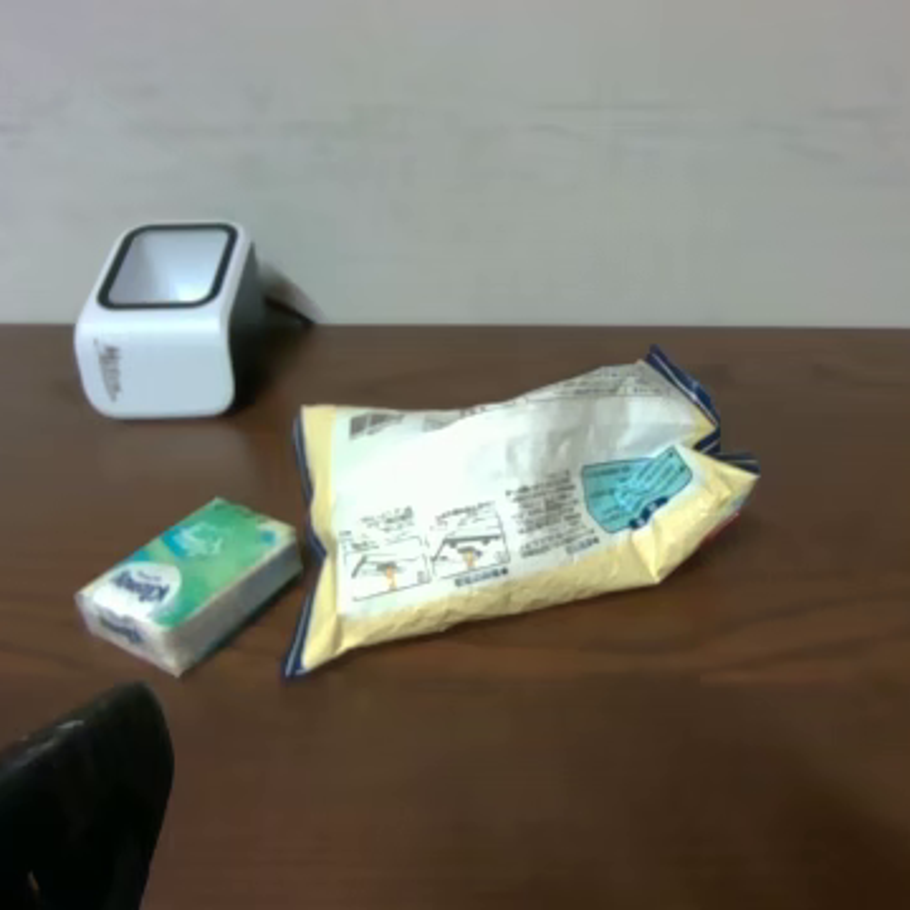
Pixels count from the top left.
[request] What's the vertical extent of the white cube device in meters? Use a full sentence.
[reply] In this pose, the height of the white cube device is 0.085 meters.
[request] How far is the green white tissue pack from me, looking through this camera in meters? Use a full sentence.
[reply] The green white tissue pack lies at roughly 0.310 meters from the camera.
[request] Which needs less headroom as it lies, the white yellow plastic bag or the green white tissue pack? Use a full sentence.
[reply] The one that's less tall is the green white tissue pack.
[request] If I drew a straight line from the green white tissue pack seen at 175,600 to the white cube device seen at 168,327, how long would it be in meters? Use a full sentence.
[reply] A straight line from the green white tissue pack seen at 175,600 to the white cube device seen at 168,327 would be 0.212 meters long.
